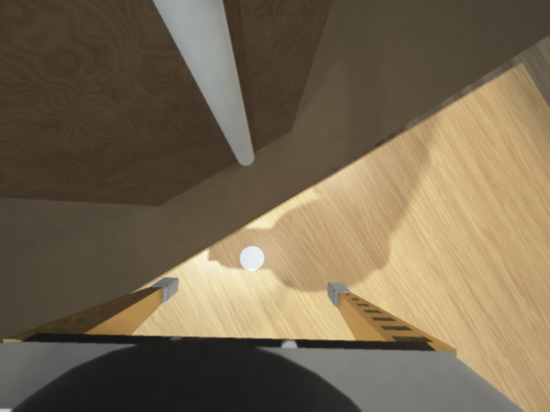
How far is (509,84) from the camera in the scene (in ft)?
0.688

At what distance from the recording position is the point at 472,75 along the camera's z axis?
42.96 inches

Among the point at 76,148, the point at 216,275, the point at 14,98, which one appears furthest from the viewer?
the point at 76,148

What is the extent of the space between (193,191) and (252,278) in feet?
2.983

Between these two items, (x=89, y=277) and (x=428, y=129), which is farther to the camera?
(x=89, y=277)

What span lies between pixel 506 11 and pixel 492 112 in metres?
1.802

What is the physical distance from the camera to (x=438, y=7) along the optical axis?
1095mm

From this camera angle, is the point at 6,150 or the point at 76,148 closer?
the point at 6,150

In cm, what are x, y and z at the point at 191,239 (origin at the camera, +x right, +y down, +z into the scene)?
(-43.9, 17.8, 97.9)

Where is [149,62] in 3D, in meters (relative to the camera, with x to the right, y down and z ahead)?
(-0.207, -0.238, 0.309)

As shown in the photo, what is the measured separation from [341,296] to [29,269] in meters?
1.533

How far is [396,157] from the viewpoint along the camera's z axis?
7.88 inches

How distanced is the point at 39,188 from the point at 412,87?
1606 mm

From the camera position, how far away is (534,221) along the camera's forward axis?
0.206 m

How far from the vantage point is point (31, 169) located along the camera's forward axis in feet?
1.222

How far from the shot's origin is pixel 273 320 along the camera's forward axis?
18.8 cm

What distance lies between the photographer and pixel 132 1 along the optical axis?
0.233 m
